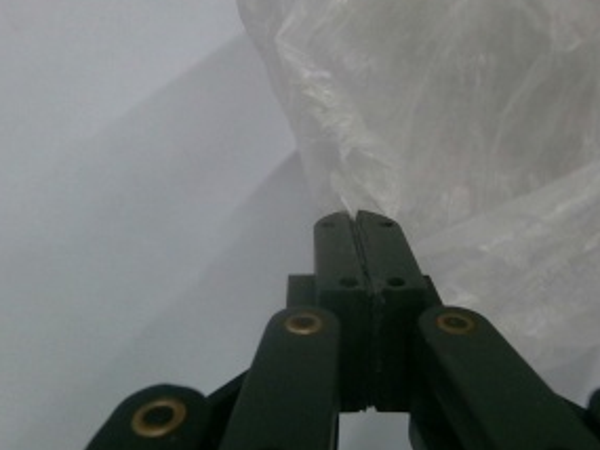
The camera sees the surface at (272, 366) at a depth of 6.2 cm.
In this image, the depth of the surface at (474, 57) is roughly 16.8 cm.
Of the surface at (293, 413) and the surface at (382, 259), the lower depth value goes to the surface at (293, 413).
